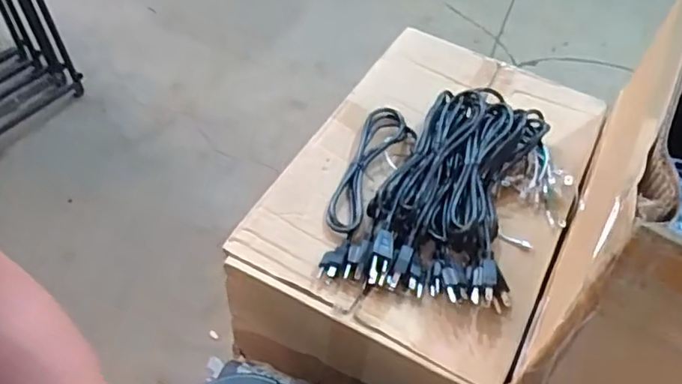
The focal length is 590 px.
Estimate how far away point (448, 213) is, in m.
0.72
